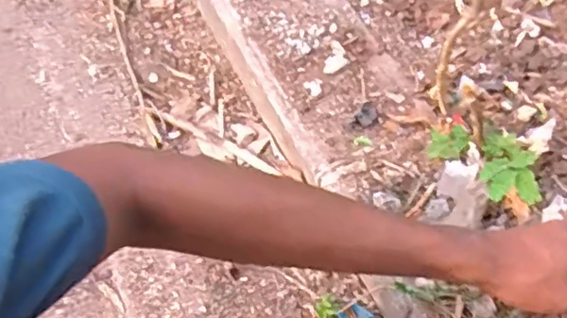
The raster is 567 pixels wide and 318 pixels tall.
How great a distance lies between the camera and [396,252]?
0.41m

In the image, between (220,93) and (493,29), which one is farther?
(220,93)

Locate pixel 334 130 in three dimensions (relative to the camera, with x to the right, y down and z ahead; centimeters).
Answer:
(5.6, -3.1, 68.8)

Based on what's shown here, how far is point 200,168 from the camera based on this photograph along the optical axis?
377 millimetres

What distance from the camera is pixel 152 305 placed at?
71.7cm

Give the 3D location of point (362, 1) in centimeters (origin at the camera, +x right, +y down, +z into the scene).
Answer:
(10.2, -20.1, 81.2)

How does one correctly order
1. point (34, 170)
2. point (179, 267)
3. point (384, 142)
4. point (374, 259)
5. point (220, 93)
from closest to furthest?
point (34, 170) → point (374, 259) → point (384, 142) → point (179, 267) → point (220, 93)

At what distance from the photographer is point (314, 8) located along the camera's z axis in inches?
31.47

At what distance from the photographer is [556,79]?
0.69m

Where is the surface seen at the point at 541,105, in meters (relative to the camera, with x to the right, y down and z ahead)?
(0.276, -0.058, 0.655)

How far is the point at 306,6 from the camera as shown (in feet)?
2.63

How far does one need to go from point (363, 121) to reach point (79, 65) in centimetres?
48.7

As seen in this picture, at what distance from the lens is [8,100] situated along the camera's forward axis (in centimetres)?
96.0

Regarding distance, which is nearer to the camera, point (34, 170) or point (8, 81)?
point (34, 170)

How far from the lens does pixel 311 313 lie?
2.228 ft

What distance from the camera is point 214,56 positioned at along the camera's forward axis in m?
0.93

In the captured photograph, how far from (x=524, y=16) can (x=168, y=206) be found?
0.57 m

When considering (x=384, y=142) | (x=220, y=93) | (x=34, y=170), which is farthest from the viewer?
(x=220, y=93)

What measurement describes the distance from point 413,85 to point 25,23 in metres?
0.66

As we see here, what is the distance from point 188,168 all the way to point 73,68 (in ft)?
2.16

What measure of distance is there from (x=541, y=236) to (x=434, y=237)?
3.34 inches

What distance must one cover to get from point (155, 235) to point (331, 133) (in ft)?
1.09

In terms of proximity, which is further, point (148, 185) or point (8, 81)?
point (8, 81)
